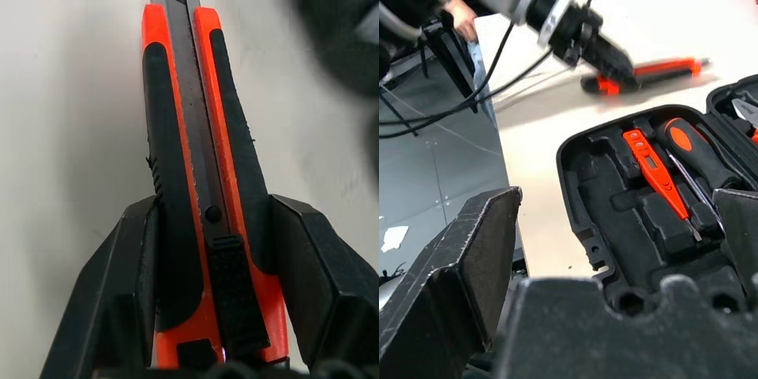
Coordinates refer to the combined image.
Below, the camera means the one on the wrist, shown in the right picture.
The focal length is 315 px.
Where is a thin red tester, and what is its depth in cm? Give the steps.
Location: (656, 170)
Endpoints: (647, 181), (667, 169)
Apparent span = √((667 − 647)² + (181 − 169)²) = 23 px
Real span ≈ 1.9 cm
Depth = focal length × real span ÷ apparent span = 315 × 1.9 ÷ 23 = 26.0 cm
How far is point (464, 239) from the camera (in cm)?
6.4
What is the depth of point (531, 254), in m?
0.241
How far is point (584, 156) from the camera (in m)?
0.290
